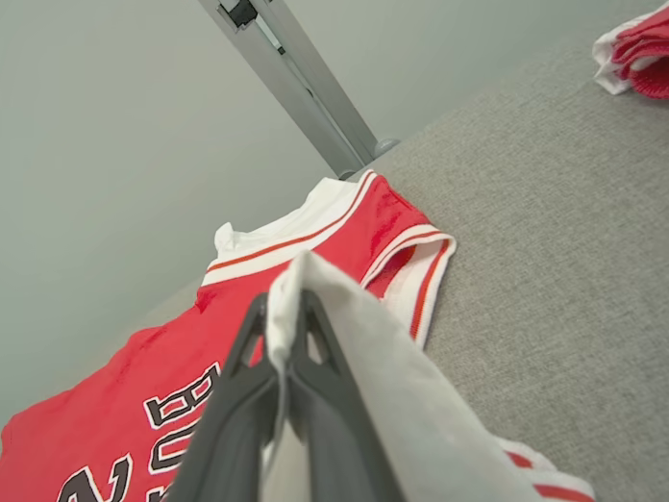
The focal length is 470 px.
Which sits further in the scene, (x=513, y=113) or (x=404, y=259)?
(x=513, y=113)

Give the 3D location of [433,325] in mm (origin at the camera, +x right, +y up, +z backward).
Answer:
(42, -32, -211)

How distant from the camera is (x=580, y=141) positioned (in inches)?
9.55

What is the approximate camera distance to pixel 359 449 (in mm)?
66

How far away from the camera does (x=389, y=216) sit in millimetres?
267

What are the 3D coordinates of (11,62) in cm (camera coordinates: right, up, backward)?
(-40.9, 24.2, -55.3)

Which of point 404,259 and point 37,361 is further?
point 37,361

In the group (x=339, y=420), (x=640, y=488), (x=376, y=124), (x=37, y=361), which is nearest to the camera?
(x=339, y=420)

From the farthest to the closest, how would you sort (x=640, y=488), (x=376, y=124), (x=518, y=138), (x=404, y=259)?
1. (x=376, y=124)
2. (x=518, y=138)
3. (x=404, y=259)
4. (x=640, y=488)

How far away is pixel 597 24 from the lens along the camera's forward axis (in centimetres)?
32.9

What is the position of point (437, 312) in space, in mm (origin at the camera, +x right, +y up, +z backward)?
(45, -27, -216)

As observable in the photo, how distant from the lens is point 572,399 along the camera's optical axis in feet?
0.525

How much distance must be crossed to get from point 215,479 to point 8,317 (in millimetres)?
930

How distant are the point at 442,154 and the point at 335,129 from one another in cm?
36.0

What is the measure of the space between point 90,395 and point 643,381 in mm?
360

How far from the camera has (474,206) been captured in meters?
0.253

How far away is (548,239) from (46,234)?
2.387 feet

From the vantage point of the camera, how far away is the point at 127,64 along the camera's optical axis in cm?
57.3

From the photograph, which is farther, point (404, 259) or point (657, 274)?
point (404, 259)

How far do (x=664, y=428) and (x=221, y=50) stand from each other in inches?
22.70

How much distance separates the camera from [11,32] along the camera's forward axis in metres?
0.535

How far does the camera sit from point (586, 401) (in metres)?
0.157

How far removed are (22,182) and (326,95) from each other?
1.502ft
